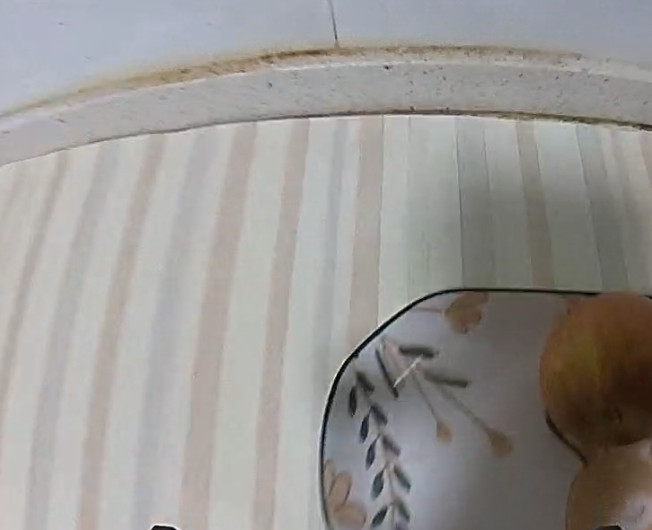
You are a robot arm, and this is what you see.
- Next, the distance between point (416, 523) and point (364, 399). In centimeters, please. Roughly is fine.
- 6 cm
- What distance separates point (446, 430) from the camera? In centimeters, please. Roughly is fine.
- 24 cm
- Is point (364, 399) nearer to the camera than point (362, 43), or the other way round?
- point (364, 399)
- Report the depth value at point (307, 331). In centimeters, please. Roughly is fine.
- 28 cm
- Which one's further back, point (432, 304) or point (308, 162)?
- point (308, 162)
- Say the depth of point (416, 523). In centimeters, please. Roughly is fine.
- 22 cm
